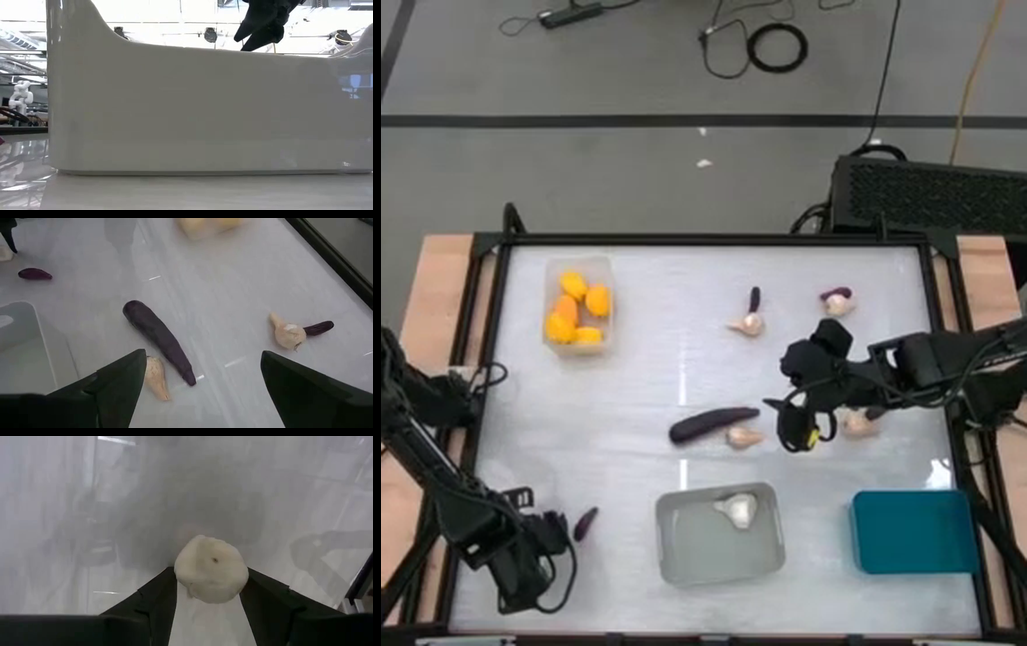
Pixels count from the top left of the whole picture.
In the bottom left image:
I'd like the distance from the camera to the pale cream garlic bulb located at (210, 567). (in centimeters) -> 8.6
Which way in the onboard image, up or down, gets the tool pointing at the pale cream garlic bulb located at (210, 567)? -> up
